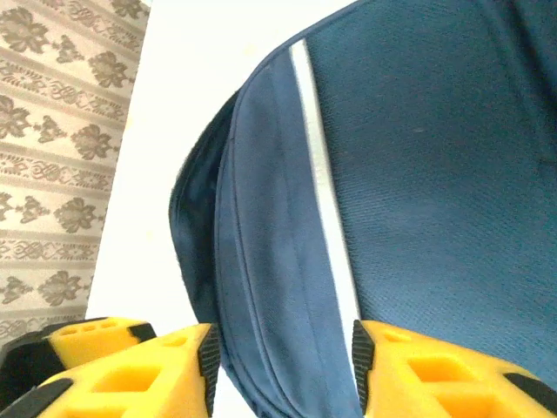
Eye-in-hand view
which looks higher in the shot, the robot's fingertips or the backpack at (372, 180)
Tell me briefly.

In the shot, the backpack at (372, 180) appears higher than the robot's fingertips.

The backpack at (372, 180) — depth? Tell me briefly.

Approximately 7.6 inches.

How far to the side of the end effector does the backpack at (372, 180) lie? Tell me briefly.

Should be 2.0 inches to the right.

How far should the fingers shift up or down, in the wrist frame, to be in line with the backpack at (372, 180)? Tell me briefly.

Around 0.2 inches up, I think.

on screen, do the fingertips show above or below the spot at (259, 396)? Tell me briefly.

The fingertips appear above the spot at (259, 396) in the picture.

